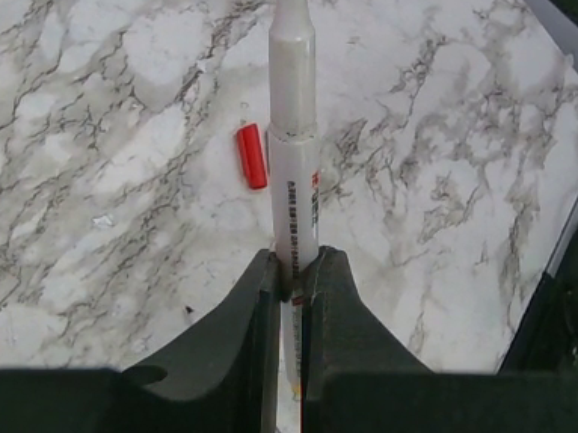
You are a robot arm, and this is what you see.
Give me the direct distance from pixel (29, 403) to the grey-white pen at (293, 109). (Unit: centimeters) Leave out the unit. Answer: 8.0
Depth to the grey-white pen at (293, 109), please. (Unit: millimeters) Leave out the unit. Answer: 107
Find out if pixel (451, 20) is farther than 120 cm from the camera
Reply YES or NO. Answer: NO
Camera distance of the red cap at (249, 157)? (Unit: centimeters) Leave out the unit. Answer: 37.2
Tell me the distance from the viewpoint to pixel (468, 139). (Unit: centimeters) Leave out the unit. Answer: 49.6
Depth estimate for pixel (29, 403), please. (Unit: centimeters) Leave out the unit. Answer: 3.4
